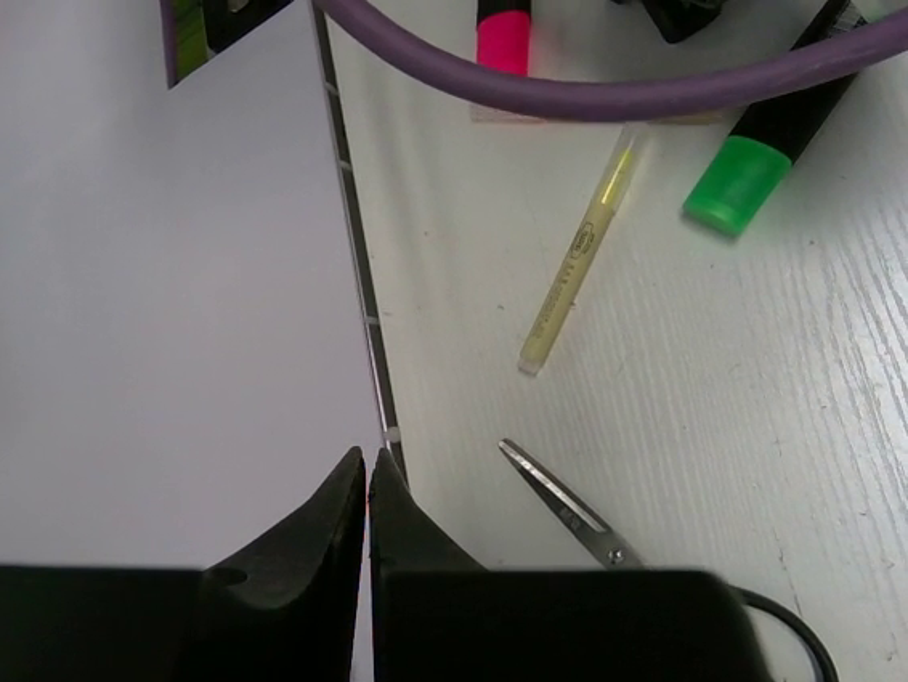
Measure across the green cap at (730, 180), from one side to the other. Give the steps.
Physical size: about 2.5 cm
Edges: (710, 167), (763, 203)
Size in the image = sqrt((763 - 710)^2 + (203 - 167)^2) = 64 px
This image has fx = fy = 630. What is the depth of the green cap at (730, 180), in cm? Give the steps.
Distance from the camera = focal length * physical size / size in the image = 630 * 2.5 / 64 = 24.6 cm
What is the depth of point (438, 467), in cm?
31.5
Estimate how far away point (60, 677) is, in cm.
3.0
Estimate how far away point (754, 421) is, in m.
0.248
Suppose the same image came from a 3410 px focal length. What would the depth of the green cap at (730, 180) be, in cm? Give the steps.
Distance from the camera = focal length * physical size / size in the image = 3410 * 2.5 / 64 = 133.2 cm
